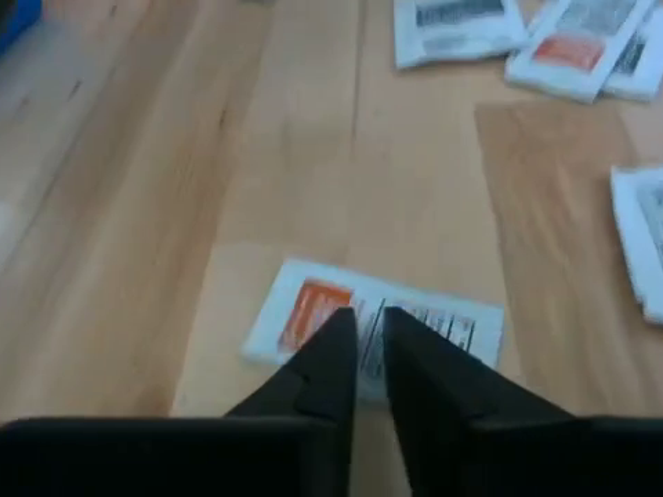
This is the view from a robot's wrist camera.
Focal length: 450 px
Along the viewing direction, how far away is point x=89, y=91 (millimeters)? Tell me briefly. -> The camera sees point x=89, y=91 at a depth of 218 mm.
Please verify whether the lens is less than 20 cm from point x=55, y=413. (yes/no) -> yes
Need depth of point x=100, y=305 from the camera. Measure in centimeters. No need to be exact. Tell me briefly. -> Point x=100, y=305 is at a depth of 14 cm.
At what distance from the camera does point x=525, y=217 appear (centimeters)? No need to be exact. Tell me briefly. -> In this image, the depth of point x=525, y=217 is roughly 13 cm.
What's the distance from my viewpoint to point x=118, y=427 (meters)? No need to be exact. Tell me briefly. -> Relative to the camera, point x=118, y=427 sits at a depth of 0.03 m.
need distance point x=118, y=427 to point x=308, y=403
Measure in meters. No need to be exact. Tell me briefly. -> The vector from point x=118, y=427 to point x=308, y=403 has a length of 0.03 m.
